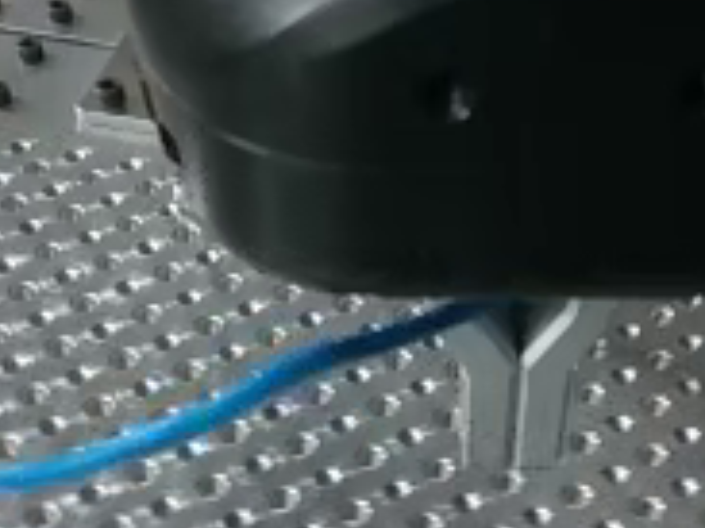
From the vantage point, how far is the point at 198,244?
1.306ft

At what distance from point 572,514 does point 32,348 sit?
0.169 metres

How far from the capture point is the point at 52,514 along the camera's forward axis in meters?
0.317

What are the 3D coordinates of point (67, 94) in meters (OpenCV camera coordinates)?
(-0.107, -0.063, 0.459)

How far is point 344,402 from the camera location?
0.347m

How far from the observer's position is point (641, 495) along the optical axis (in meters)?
0.323

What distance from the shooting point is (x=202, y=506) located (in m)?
0.317

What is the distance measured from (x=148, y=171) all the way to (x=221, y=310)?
76 mm

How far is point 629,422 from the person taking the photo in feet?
1.129

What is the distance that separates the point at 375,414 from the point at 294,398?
0.025 meters

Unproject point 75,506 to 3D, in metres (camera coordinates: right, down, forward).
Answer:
(-0.075, 0.065, 0.316)

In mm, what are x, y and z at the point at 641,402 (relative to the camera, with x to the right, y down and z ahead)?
(88, 42, 351)

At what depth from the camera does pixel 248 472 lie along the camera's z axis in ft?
1.073

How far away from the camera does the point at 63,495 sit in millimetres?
319

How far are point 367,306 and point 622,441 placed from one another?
93 millimetres

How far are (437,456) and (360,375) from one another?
0.040 m

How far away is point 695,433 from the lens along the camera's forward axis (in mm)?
342
